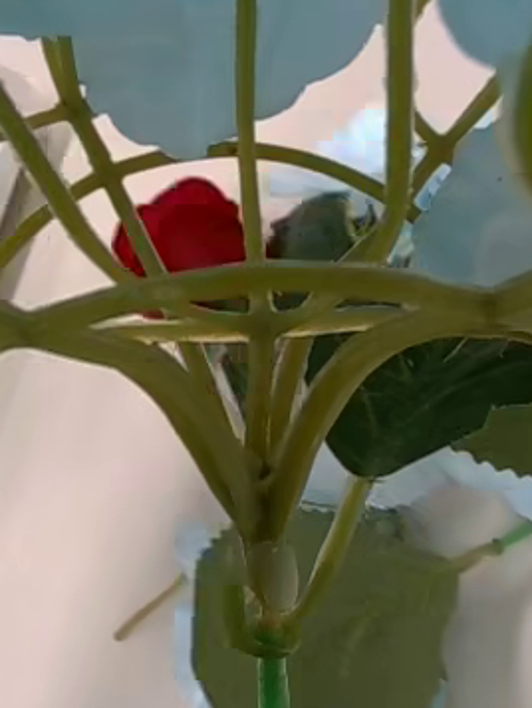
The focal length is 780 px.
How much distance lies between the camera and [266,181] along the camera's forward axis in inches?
16.78

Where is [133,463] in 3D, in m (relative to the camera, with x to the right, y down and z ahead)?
(-0.074, 0.062, 0.439)

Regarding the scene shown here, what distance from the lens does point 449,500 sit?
31.3cm

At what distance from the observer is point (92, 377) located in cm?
48.3

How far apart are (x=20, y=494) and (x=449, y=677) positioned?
0.31 m

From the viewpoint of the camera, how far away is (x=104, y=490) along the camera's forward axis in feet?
1.47

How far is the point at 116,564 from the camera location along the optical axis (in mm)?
428

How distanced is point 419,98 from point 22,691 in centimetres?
39.4

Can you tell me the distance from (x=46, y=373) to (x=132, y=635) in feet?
0.62

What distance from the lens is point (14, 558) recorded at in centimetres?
48.8

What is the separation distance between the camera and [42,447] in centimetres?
49.8

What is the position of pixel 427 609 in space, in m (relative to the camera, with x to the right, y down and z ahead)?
(0.056, 0.088, 0.268)

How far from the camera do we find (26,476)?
50.1 centimetres

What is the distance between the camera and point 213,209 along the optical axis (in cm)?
37.6

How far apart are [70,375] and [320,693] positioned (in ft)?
1.00

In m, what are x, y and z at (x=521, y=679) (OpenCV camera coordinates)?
(0.092, 0.118, 0.279)
